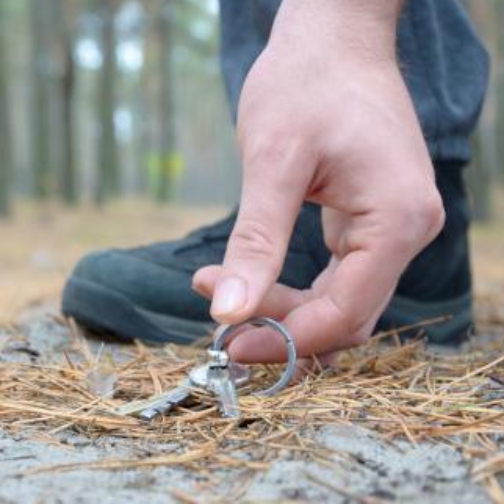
camera to the metal key ring near <277, 329> distance pls
(Unit: inches)
19.0 inches
camera to the set of keys near <216, 378> distance pls
(Unit: inches)
19.2 inches
camera to the single key near <183, 392> distance pls
(Unit: inches)
19.3 inches
camera to pixel <257, 426> distance pls
(Unit: inches)
18.2 inches
camera to pixel <464, 66> distance pls
(Unit: inches)
25.6 inches
camera to pixel <445, 124> distance pls
(Unit: inches)
24.4 inches
